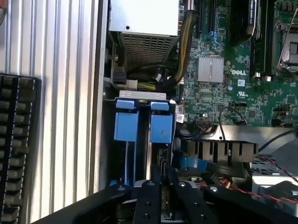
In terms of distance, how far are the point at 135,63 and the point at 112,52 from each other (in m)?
0.08

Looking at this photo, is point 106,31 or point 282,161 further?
point 282,161

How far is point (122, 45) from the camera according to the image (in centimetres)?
19.3

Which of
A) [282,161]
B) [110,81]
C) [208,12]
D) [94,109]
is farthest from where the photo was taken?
[208,12]

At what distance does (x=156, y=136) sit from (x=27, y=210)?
0.30 meters

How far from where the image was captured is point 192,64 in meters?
0.32

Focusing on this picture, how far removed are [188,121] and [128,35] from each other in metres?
0.19

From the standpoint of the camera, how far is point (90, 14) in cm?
33.1

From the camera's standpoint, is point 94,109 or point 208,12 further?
point 208,12

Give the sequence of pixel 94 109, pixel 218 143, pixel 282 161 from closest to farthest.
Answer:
pixel 94 109, pixel 218 143, pixel 282 161

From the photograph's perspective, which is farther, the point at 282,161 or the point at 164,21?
the point at 282,161

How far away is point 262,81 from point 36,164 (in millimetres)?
428

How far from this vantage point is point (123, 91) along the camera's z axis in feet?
0.56

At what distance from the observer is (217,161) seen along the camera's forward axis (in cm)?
24.2

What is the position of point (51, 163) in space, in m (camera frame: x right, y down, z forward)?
(-0.174, 0.088, 0.326)

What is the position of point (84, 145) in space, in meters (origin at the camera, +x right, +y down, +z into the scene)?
(-0.117, 0.057, 0.332)

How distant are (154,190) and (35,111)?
288mm

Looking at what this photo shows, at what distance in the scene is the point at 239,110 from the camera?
0.32 meters

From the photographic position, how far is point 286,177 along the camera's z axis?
0.24 meters

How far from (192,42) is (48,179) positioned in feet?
1.15

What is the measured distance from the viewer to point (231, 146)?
246 mm

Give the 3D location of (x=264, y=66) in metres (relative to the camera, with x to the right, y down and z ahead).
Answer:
(0.189, -0.077, 0.295)

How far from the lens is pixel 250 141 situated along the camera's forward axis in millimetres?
337
